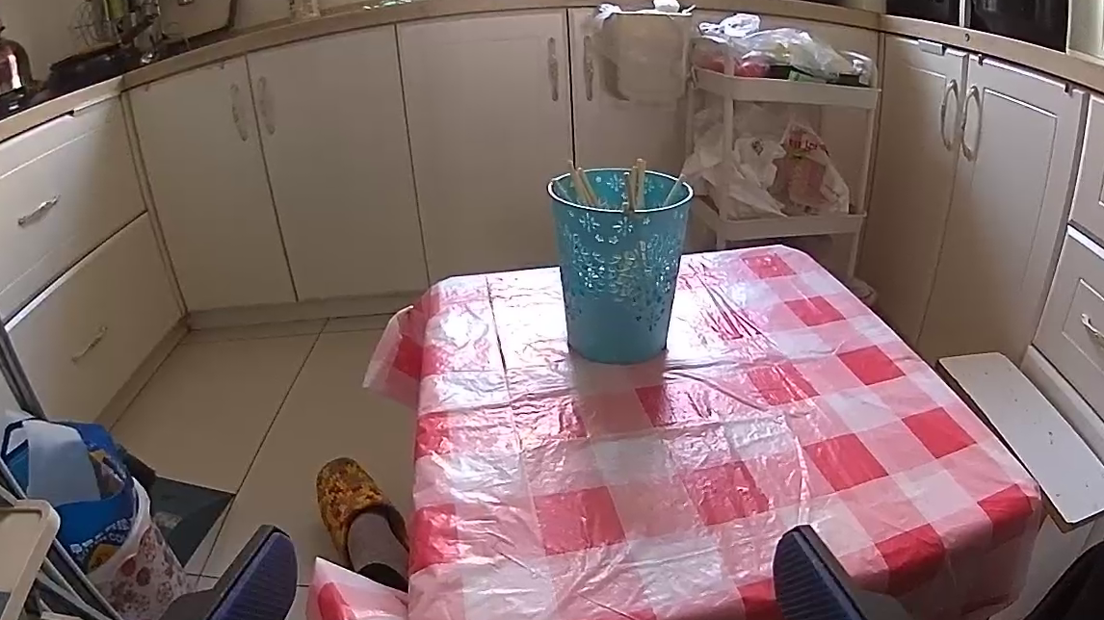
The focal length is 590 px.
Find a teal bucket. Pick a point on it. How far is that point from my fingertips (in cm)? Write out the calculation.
Where the fingertips would meet: at (530, 519), depth ≈ 13.1 cm
Teal bucket: at (620, 267), depth ≈ 50.3 cm
Ahead = object depth - fingertip depth = 50.3 - 13.1 = 37.2 cm
Right of the fingertips ≈ 7.7 cm
Down from the fingertips ≈ -11.9 cm
Straight-line distance = sqrt(ahead^2 + right^2 + down^2) = sqrt(37.2^2 + 7.7^2 + (-11.9)^2) = 39.8 cm
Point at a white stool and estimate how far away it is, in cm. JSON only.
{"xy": [1033, 433], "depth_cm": 64.4}
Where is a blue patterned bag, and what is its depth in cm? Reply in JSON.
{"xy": [74, 481], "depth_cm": 58.4}
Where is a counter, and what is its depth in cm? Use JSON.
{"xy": [472, 9], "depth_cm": 111.0}
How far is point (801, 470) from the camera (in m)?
0.43
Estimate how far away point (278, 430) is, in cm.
119.5
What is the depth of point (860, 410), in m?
0.48
